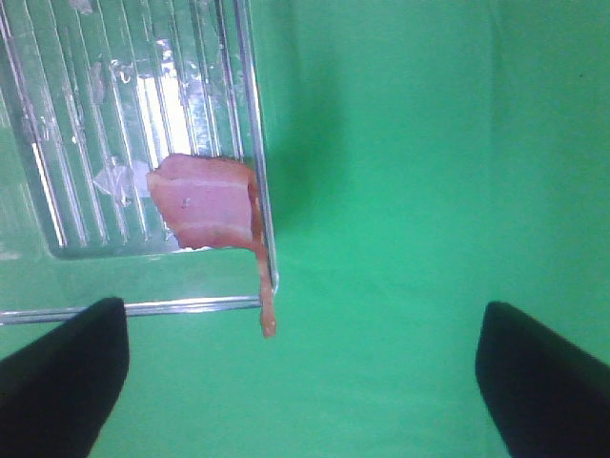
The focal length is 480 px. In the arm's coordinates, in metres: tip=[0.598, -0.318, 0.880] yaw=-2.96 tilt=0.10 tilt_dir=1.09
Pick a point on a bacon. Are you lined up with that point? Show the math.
Bacon: at (204, 196)
Going straight down, the gripper lands at: (317, 156)
Offset right in the picture ≈ -0.056 m
Offset up in the picture ≈ -0.017 m
Picture right, in the arm's axes = (cos(yaw), sin(yaw)) = (cos(-2.96), sin(-2.96)) = (-0.984, -0.181)
Picture up, in the arm's axes = (-sin(yaw), cos(yaw)) = (0.181, -0.984)
Move = offset right * picture right + offset up * picture up = -0.056 * (-0.984, -0.181) + (-0.017) * (0.181, -0.984) = (0.052, 0.027) m
New position = tip + move = (0.598, -0.318) + (0.052, 0.027) = (0.650, -0.291) m
Distance to move = sqrt(0.052^2 + 0.027^2) = 0.059 m
Lined up (within 0.02 m)? 0.059 >= 0.02, so no
